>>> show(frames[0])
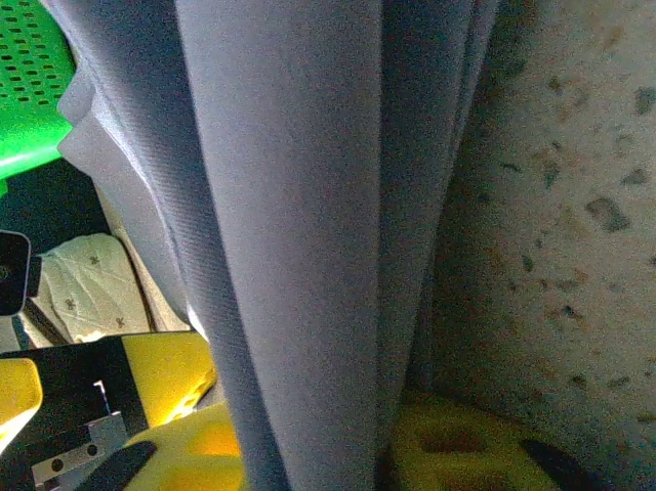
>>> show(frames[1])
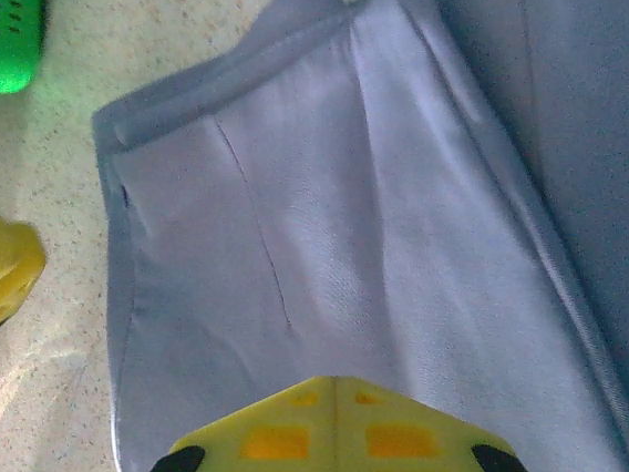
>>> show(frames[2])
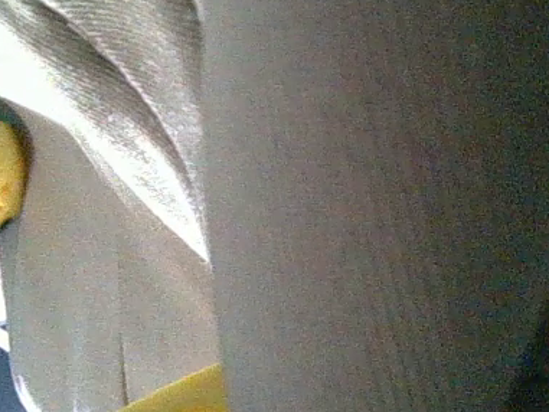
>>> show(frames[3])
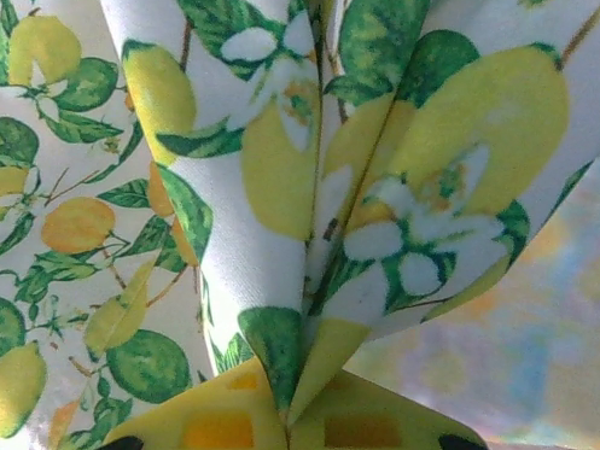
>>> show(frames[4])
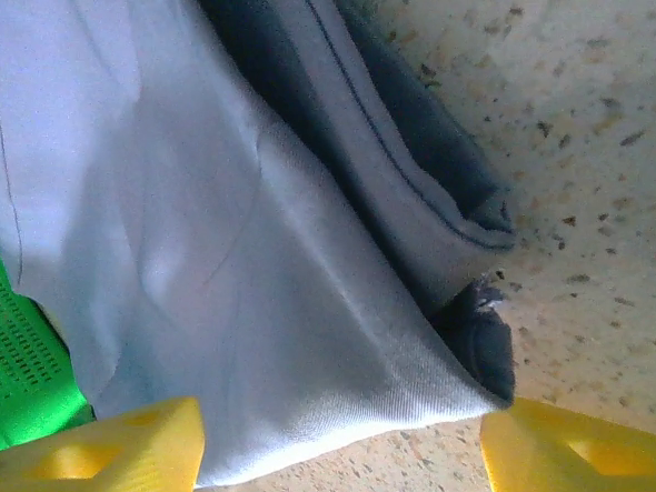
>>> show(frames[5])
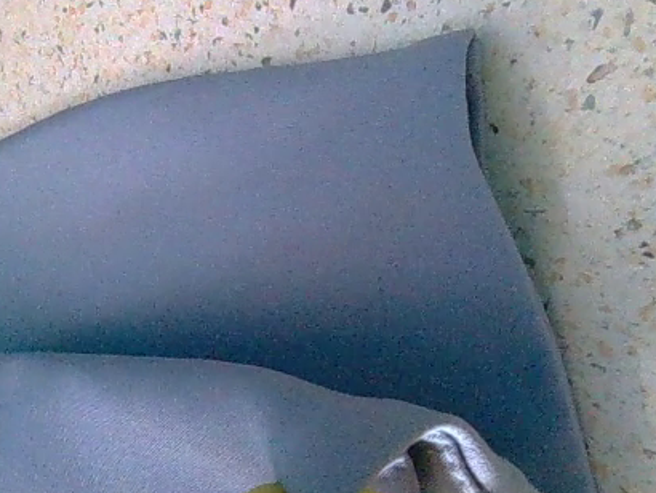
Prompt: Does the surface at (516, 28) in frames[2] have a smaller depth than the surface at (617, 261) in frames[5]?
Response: Yes

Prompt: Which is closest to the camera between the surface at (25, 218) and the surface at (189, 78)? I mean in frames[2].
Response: The surface at (189, 78)

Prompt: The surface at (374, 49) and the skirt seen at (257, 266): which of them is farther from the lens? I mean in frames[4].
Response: The skirt seen at (257, 266)

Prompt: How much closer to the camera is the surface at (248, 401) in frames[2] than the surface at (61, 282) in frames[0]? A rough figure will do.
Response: 36cm

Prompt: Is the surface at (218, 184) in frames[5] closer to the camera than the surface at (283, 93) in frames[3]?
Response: No

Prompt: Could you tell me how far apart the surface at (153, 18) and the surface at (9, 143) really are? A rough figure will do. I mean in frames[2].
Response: 11cm

